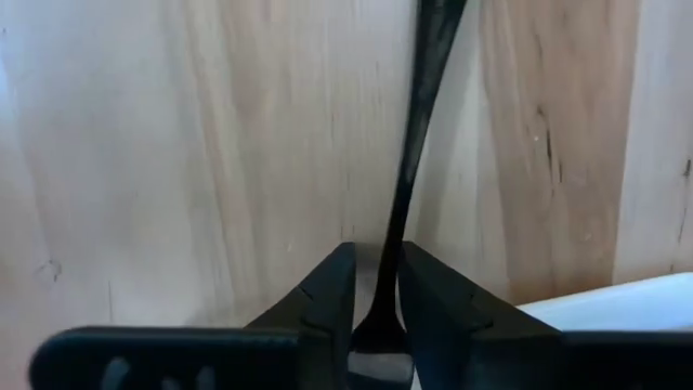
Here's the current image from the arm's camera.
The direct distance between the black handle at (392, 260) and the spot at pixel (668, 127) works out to 3.2 inches.
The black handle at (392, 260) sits 4.0 inches from the camera.
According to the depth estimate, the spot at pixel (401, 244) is 4.0 inches from the camera.
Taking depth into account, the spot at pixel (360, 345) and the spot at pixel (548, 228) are 2.5 inches apart.
